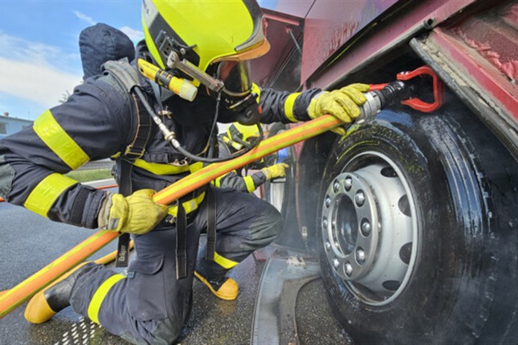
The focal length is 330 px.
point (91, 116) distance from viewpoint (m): 1.19
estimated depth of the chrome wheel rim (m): 1.03
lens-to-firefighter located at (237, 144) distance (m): 2.27
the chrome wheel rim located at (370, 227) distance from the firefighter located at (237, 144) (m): 1.39
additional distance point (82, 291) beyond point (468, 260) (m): 0.75
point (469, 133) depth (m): 0.81
